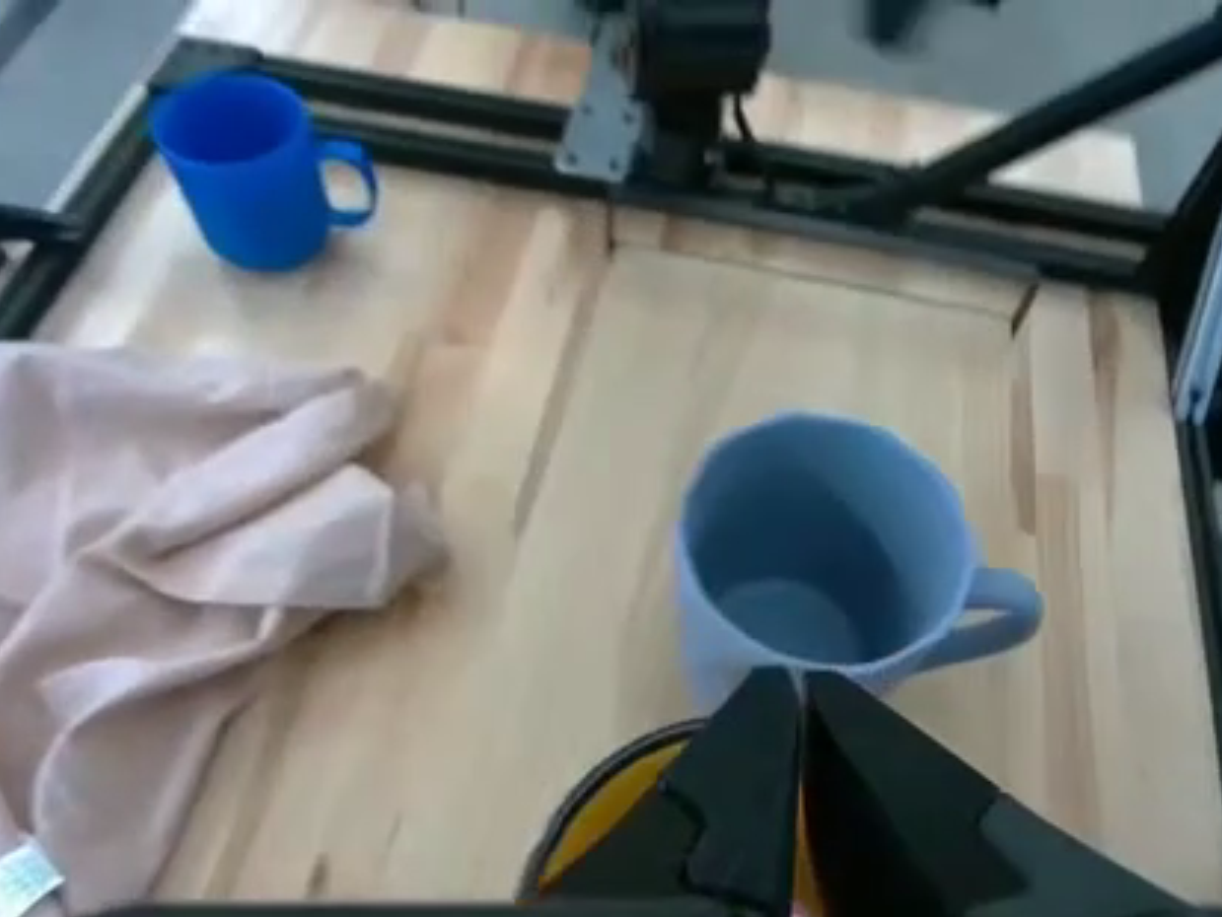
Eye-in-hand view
> Measured side to side, is the blue mug at <241, 146> larger than 0.035 meters? (yes/no)
Yes
> Depth-wise, the pink cloth at <96, 516> or the blue mug at <241, 146>: which comes first? Tell me briefly.
It's the pink cloth.
